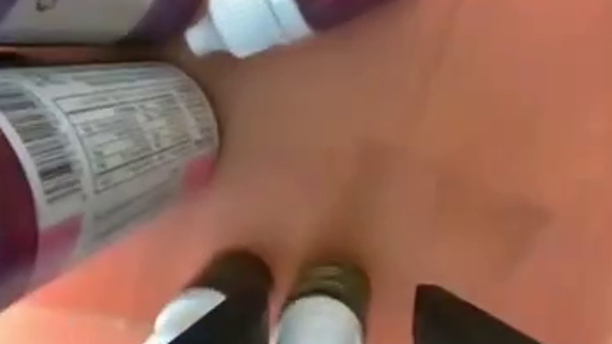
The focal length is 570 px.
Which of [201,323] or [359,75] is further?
[359,75]

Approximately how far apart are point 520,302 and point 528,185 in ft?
0.096

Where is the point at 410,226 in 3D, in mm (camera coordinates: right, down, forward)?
(25, 13, 138)

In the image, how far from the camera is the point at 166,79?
12.4cm

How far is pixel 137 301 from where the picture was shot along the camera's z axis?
0.510 feet

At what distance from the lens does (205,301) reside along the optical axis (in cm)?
12.1

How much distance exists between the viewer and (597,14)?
0.122m

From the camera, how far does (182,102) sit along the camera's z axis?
12.4cm

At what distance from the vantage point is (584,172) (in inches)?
5.04

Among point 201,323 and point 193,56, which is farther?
point 193,56

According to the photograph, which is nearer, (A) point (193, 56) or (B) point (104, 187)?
(B) point (104, 187)

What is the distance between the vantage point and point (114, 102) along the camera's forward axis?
104mm

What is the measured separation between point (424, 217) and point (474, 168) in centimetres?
1.7

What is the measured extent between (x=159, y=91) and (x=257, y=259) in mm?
50

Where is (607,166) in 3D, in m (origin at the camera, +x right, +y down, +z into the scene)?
(0.067, -0.001, 0.127)

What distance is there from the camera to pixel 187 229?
0.488 feet

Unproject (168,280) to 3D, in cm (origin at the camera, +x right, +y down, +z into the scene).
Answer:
(-3.7, 3.0, 15.2)

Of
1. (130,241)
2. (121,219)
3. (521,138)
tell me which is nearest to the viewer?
(121,219)

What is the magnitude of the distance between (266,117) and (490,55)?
53mm

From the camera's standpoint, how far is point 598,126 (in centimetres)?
12.6

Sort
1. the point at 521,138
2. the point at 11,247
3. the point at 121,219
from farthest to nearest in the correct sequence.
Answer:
the point at 521,138 → the point at 121,219 → the point at 11,247

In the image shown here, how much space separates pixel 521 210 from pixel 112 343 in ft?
0.384

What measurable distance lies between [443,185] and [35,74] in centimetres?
8.9
